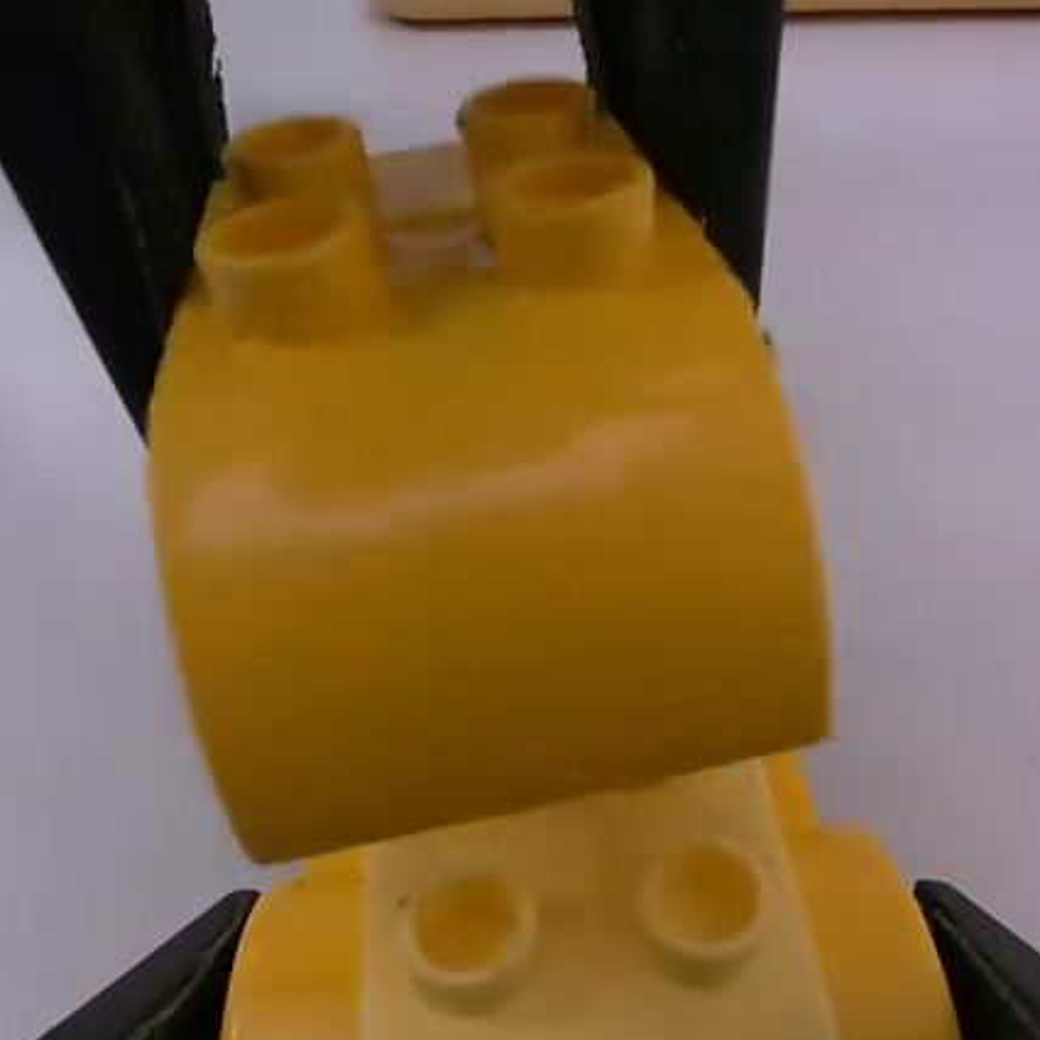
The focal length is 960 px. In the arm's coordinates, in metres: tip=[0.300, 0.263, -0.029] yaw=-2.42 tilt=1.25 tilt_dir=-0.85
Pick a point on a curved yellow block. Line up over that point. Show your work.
Curved yellow block: pixel (490, 534)
Going straight down, the gripper lands at: (594, 943)
Error right in the picture ≈ -0.004 m
Error up in the picture ≈ -0.006 m (measured parallel to the ground, though from here the point appears above the landing spot)
Picture right, in the arm's axes = (cos(yaw), sin(yaw)) = (cos(-2.42), sin(-2.42)) = (-0.751, -0.661)
Picture up, in the arm's axes = (-sin(yaw), cos(yaw)) = (0.661, -0.751)
Move = error right * picture right + error up * picture up = -0.004 * (-0.751, -0.661) + (-0.006) * (0.661, -0.751) = (-0.001, 0.007) m
Target = tip + move = (0.300, 0.263) + (-0.001, 0.007) = (0.299, 0.270) m
Distance to move = sqrt((-0.001)^2 + 0.007^2) = 0.007 m
Lined up before the move (within 0.02 m)? 0.007 < 0.02, so yes
